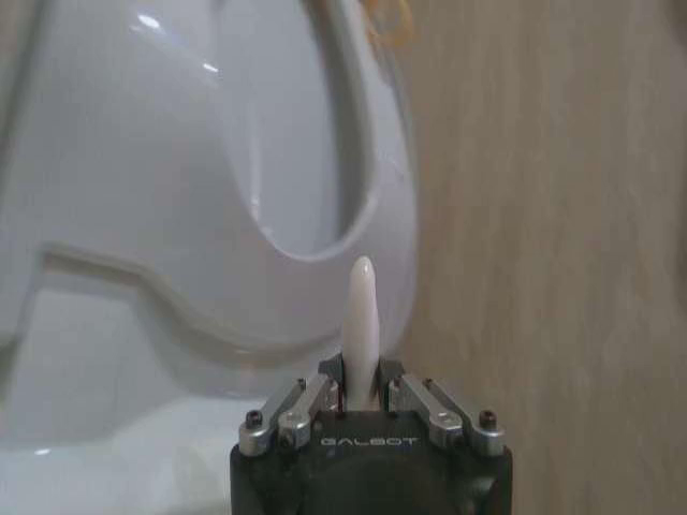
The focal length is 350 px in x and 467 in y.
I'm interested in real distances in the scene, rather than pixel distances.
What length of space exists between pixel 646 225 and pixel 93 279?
0.71 metres

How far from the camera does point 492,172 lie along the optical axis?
0.71m

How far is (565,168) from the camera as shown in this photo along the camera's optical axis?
630 mm

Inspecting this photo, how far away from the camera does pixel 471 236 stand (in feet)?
2.35

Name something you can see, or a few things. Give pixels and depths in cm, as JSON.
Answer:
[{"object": "raised lid", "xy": [141, 150], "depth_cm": 21.9}, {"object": "handle", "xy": [362, 311], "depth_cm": 18.6}]

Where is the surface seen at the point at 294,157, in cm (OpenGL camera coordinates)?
(-6.0, 9.1, -40.3)

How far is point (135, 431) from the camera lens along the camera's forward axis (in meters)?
0.24

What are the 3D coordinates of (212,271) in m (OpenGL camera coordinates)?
(-0.101, -0.005, -0.263)

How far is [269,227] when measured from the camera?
0.37 metres

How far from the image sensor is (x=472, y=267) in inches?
27.60

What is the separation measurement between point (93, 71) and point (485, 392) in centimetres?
65.5

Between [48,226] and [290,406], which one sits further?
[48,226]

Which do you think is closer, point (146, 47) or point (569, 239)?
point (146, 47)

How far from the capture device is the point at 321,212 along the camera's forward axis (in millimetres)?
428

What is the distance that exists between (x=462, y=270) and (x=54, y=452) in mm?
659

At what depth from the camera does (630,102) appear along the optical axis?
1.927 feet

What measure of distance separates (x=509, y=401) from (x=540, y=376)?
0.206ft

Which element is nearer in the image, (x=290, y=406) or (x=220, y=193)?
(x=290, y=406)
